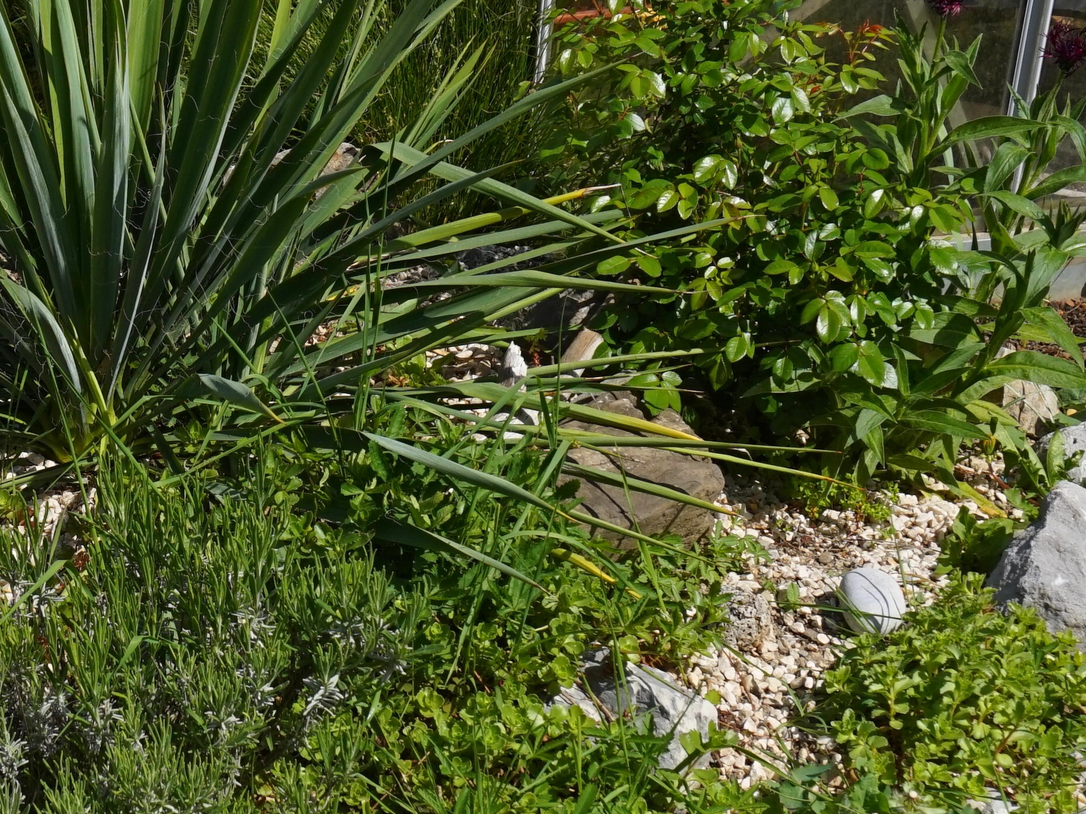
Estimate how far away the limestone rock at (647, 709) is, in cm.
223.8
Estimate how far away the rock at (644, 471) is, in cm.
251.4
